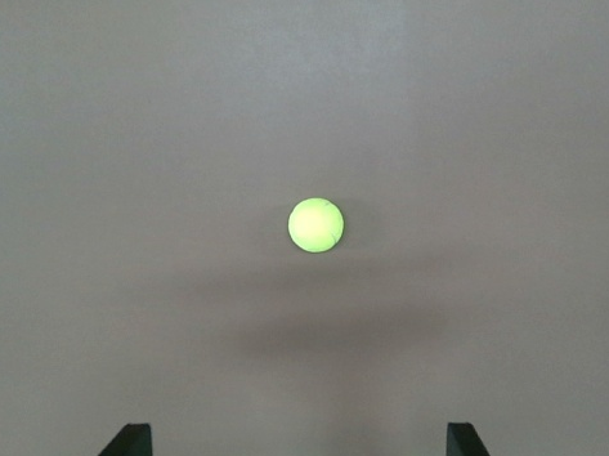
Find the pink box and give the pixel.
can't see any pink box
How far is the ball from me, looking through this camera, in millimetres? Digits only.
590
